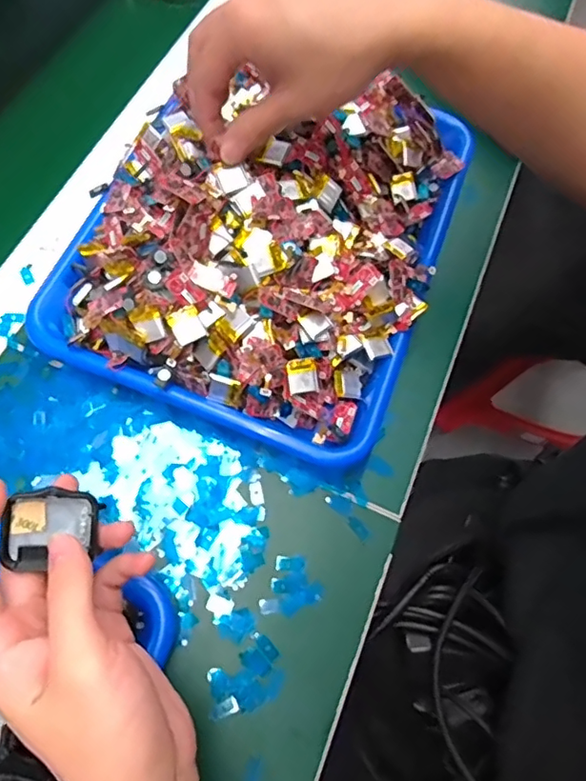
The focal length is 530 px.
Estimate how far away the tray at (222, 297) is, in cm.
39.3
